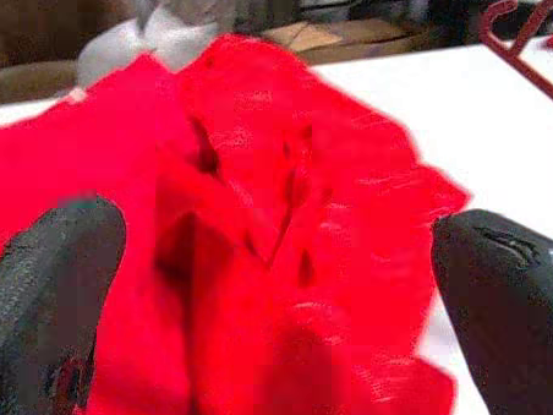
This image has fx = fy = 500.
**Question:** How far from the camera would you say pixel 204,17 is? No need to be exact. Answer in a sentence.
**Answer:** From the viewpoint of this photo, pixel 204,17 is 123 cm away.

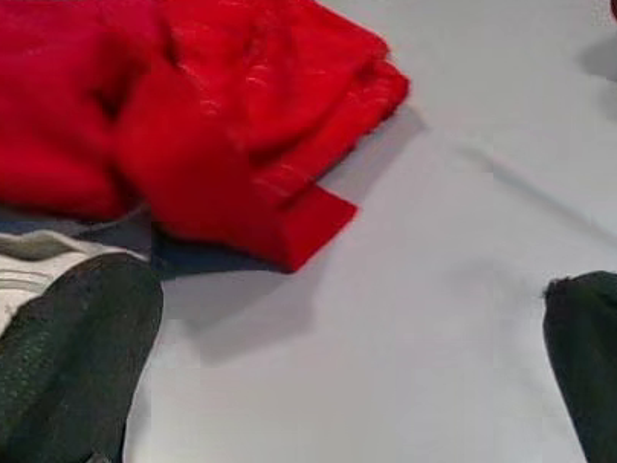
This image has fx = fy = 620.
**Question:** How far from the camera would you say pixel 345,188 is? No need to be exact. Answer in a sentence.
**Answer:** From the viewpoint of this photo, pixel 345,188 is 37 cm away.

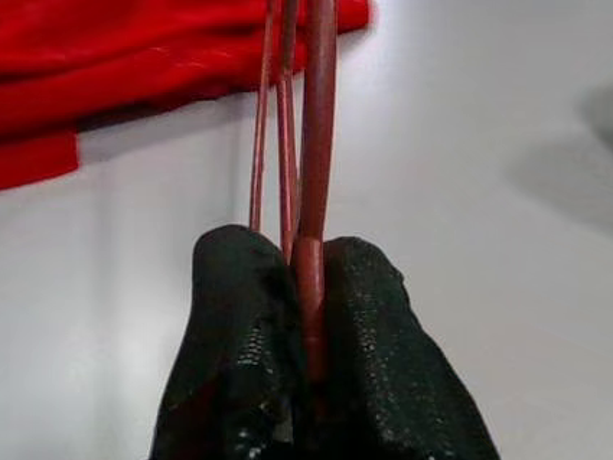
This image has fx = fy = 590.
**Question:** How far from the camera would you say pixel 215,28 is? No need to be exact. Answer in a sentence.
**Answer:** From the viewpoint of this photo, pixel 215,28 is 34 cm away.

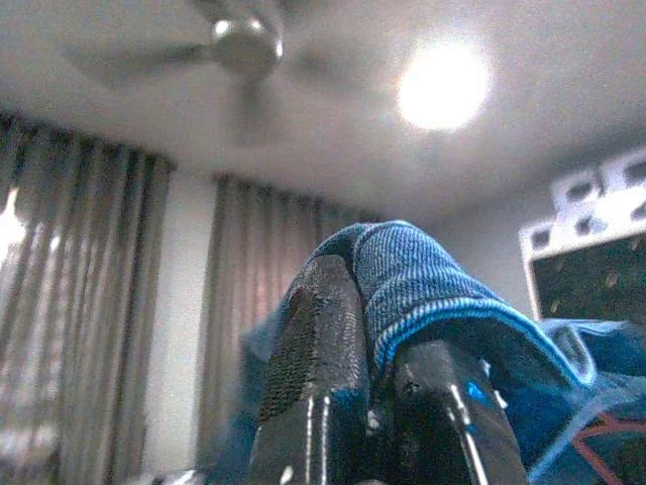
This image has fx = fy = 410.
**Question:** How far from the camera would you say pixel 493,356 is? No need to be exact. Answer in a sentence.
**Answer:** From the viewpoint of this photo, pixel 493,356 is 7 cm away.

